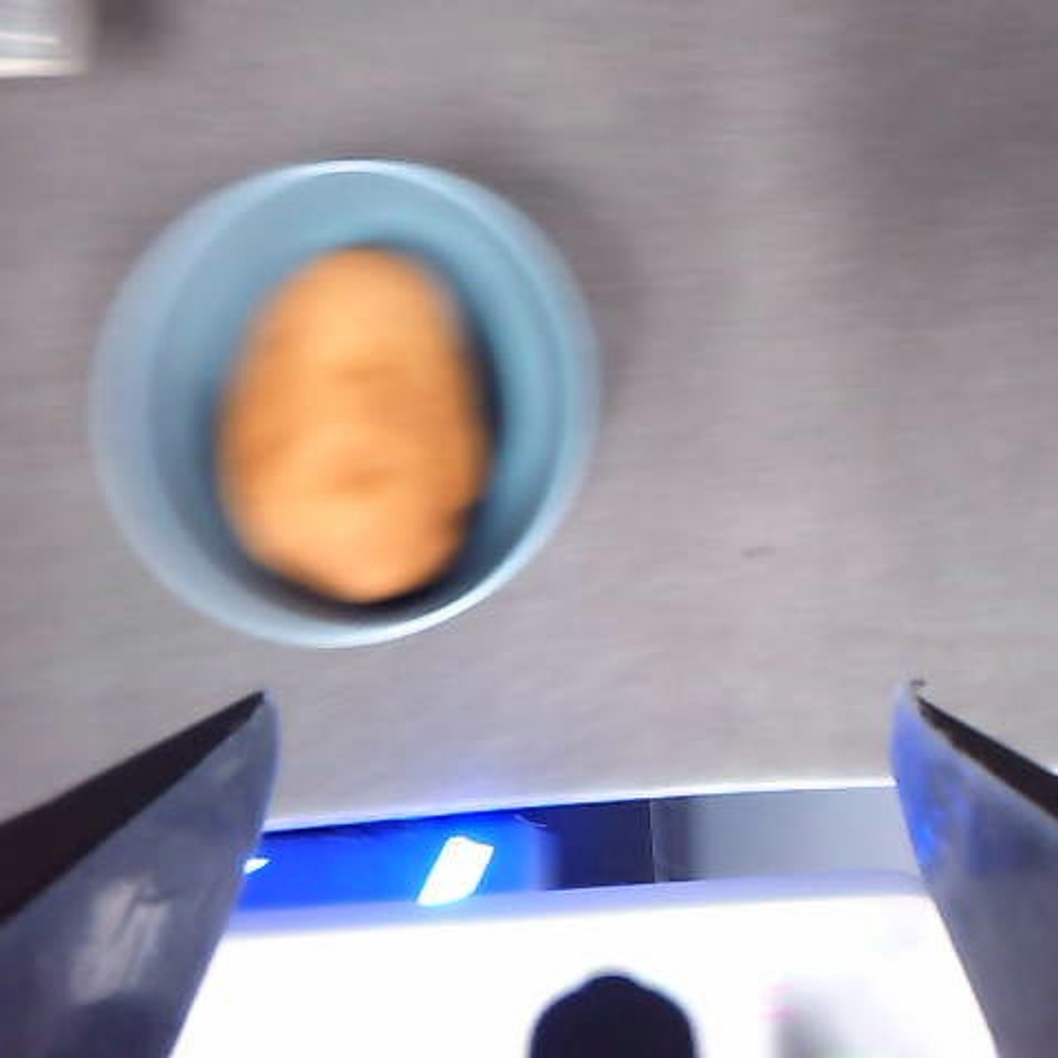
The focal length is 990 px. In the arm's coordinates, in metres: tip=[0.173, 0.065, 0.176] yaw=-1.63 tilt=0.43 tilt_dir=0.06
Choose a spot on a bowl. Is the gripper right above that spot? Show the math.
Bowl: pixel (344, 397)
Spot straight below the gripper: (624, 640)
Error right in the image ~ -0.068 m
Error up in the image ~ 0.062 m
Image right, in the arm's axes = (cos(yaw), sin(yaw)) = (cos(-1.63), sin(-1.63)) = (-0.059, -0.998)
Image up, in the arm's axes = (-sin(yaw), cos(yaw)) = (0.998, -0.059)
Move = error right * image right + error up * image up = -0.068 * (-0.059, -0.998) + 0.062 * (0.998, -0.059) = (0.066, 0.064) m
New position = tip + move = (0.173, 0.065) + (0.066, 0.064) = (0.239, 0.129) m
Distance to move = sqrt(0.066**2 + 0.064**2) = 0.092 m
Lined up (within 0.02 m)? 0.092 >= 0.02, so no
